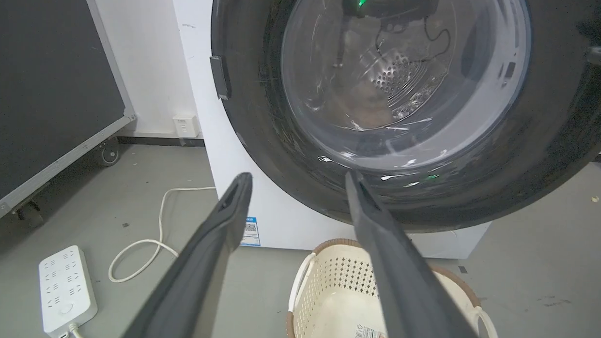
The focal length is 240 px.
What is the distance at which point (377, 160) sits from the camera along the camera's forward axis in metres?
0.436

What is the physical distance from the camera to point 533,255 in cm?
62.0

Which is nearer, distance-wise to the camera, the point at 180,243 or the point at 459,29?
the point at 459,29

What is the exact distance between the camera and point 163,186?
0.894m

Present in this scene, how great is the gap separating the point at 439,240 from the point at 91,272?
34.85 inches

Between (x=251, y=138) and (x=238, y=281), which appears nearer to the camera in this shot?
(x=251, y=138)

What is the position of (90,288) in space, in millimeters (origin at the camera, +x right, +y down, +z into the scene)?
(-508, 291, 558)

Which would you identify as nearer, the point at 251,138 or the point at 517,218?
the point at 251,138

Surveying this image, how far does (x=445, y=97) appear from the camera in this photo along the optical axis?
381 mm

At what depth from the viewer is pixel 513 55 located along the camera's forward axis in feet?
0.977

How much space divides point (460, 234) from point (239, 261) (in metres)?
0.540

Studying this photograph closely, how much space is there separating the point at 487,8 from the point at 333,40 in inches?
8.20

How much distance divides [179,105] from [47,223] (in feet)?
2.034

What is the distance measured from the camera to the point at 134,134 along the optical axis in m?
1.137

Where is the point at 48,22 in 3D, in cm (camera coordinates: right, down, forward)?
(-76.3, -44.3, 65.8)

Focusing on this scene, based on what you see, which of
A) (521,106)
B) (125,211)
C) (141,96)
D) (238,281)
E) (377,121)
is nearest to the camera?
(521,106)

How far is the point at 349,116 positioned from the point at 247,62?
0.199m

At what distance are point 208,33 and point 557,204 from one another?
1159mm

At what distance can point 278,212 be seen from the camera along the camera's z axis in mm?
542

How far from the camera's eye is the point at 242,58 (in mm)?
335

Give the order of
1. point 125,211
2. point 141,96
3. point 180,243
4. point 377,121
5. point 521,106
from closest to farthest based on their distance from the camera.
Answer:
point 521,106 < point 377,121 < point 180,243 < point 125,211 < point 141,96

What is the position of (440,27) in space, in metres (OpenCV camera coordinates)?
(0.203, -0.205, 0.329)

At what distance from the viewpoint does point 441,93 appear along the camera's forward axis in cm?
38.1
